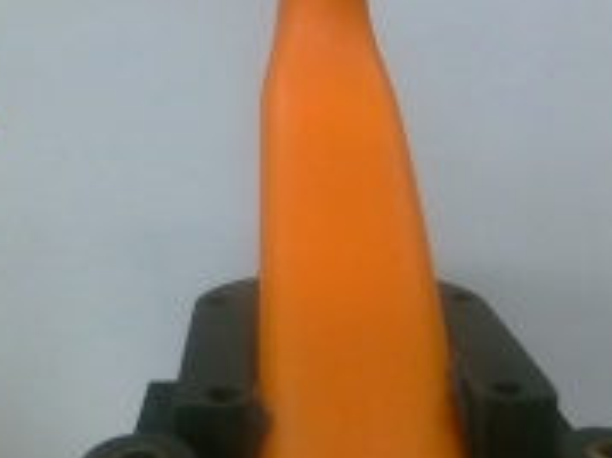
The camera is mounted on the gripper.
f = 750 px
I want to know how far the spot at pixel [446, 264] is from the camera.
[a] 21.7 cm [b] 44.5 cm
[a]
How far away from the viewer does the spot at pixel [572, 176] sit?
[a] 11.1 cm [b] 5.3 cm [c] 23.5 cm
[c]
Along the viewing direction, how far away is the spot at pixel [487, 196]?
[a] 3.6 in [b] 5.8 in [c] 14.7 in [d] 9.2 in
[d]
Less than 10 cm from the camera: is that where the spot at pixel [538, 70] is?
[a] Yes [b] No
[b]
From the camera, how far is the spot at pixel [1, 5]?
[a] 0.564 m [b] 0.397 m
[b]
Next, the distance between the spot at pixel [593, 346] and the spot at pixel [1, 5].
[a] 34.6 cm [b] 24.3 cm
[a]
